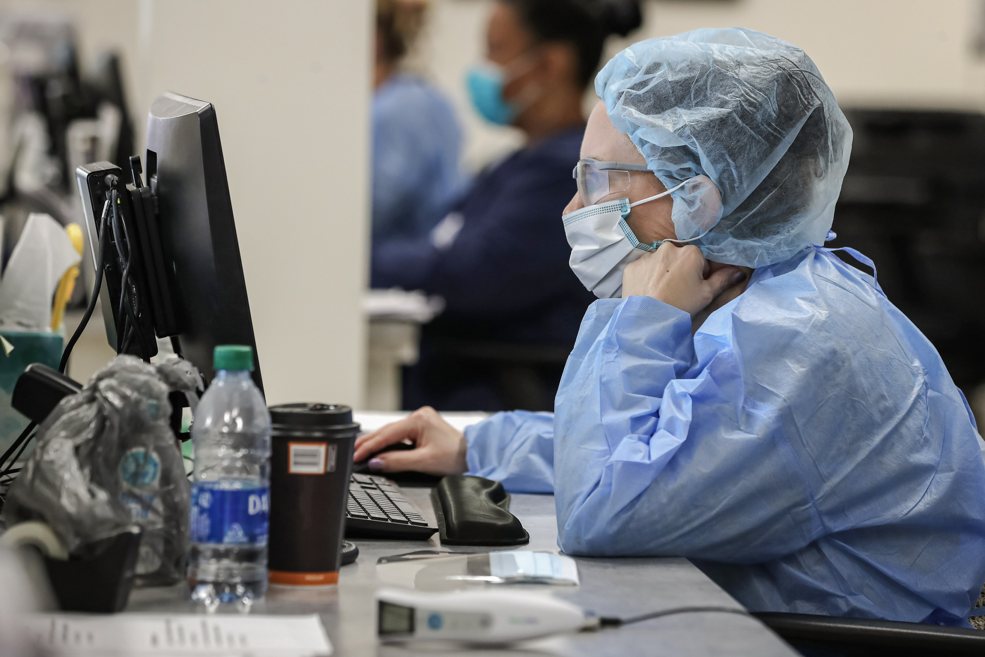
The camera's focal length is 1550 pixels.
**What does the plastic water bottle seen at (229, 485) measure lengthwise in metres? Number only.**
0.21

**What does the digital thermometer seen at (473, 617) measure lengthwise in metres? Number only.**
0.16

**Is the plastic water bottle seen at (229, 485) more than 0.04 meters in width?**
Yes.

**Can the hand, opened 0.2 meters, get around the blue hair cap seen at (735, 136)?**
No.

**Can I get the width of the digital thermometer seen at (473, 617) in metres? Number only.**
0.04

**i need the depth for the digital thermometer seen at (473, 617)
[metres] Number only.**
1.20

